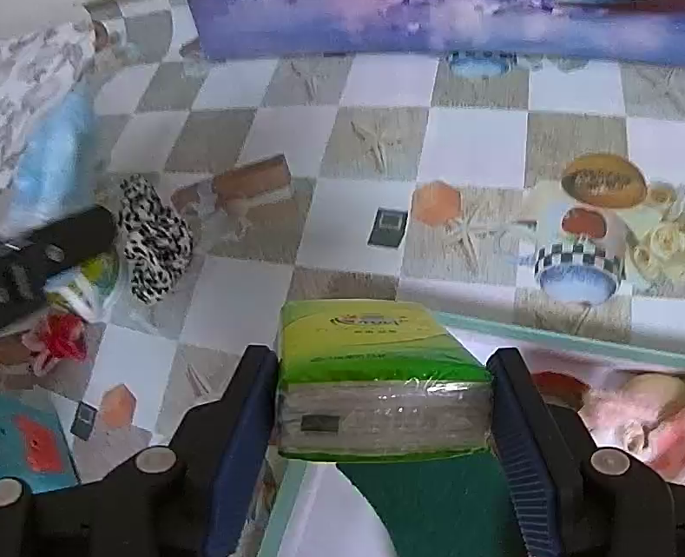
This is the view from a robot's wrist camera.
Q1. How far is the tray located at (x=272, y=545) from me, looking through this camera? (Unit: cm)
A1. 24.4 centimetres

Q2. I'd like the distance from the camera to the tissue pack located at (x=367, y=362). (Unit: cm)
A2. 11.1 centimetres

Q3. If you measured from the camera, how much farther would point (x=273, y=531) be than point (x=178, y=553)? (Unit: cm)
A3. 17.5 centimetres

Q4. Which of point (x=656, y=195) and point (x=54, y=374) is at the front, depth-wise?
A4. point (x=656, y=195)

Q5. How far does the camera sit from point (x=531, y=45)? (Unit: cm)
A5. 33.2 centimetres

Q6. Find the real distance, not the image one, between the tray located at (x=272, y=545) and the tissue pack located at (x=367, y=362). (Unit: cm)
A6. 18.2 centimetres

